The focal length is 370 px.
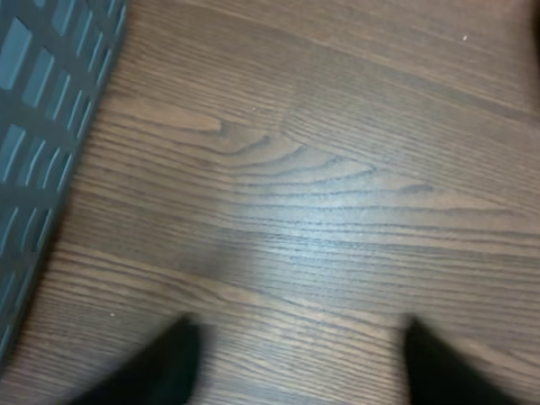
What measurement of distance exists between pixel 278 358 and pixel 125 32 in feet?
0.929

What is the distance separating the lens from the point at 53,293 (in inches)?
10.87

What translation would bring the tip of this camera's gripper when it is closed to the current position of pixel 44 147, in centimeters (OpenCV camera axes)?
(-12.1, -6.2, 10.1)

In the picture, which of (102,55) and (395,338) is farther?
(395,338)

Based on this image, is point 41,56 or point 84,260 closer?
point 41,56

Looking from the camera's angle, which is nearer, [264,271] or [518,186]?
[264,271]

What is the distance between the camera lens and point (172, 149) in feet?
0.957

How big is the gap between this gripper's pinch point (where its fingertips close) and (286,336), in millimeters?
207

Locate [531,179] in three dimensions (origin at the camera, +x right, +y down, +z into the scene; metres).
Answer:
(0.240, -0.021, 0.320)

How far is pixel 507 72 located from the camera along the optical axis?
0.325 m

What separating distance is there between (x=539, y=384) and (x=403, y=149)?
240 millimetres

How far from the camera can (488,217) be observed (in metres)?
0.313

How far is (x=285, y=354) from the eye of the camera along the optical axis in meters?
0.288

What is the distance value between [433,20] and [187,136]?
24.3 cm

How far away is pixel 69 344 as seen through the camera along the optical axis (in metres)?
0.275

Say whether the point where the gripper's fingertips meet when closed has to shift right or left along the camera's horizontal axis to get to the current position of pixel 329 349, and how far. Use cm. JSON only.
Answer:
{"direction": "right", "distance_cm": 4.4}

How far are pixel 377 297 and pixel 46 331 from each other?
10.00 inches

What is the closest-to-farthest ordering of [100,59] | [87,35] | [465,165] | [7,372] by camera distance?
1. [87,35]
2. [100,59]
3. [7,372]
4. [465,165]

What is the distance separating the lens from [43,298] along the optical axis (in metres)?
0.275

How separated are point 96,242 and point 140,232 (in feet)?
0.107

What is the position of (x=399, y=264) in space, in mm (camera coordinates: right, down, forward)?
(110, 53, 302)

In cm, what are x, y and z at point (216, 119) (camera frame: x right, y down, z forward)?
(-4.2, -6.6, 29.7)

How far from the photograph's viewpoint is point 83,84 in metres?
0.220

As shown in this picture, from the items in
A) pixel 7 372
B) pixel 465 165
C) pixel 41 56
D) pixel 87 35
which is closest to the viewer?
pixel 41 56

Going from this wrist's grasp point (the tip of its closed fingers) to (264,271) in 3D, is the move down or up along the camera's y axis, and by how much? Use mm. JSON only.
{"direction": "down", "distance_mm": 21}

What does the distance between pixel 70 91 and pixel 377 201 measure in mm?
231

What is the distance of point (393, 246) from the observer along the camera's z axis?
0.303 metres
